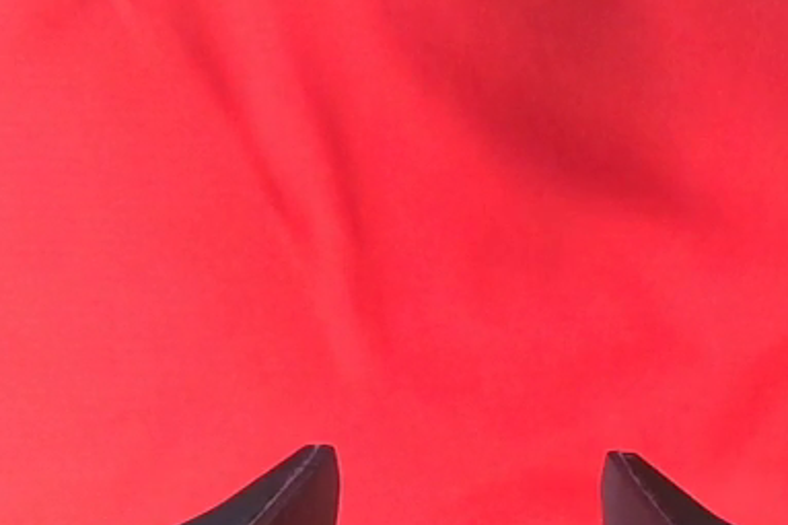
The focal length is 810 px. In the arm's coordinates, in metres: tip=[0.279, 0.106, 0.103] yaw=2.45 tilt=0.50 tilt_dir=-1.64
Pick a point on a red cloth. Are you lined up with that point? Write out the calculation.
Red cloth: at (470, 184)
Going straight down, the gripper lands at: (565, 298)
Error right in the image ≈ -0.028 m
Error up in the image ≈ 0.030 m
Image right, in the arm's axes = (cos(yaw), sin(yaw)) = (cos(2.45), sin(2.45)) = (-0.770, 0.638)
Image up, in the arm's axes = (-sin(yaw), cos(yaw)) = (-0.638, -0.770)
Move = error right * image right + error up * image up = -0.028 * (-0.770, 0.638) + 0.030 * (-0.638, -0.770) = (0.002, -0.041) m
Target = tip + move = (0.279, 0.106) + (0.002, -0.041) = (0.281, 0.065) m
Length of the move = sqrt(0.002^2 + (-0.041)^2) = 0.041 m
Lined up (within 0.02 m)? 0.041 >= 0.02, so no
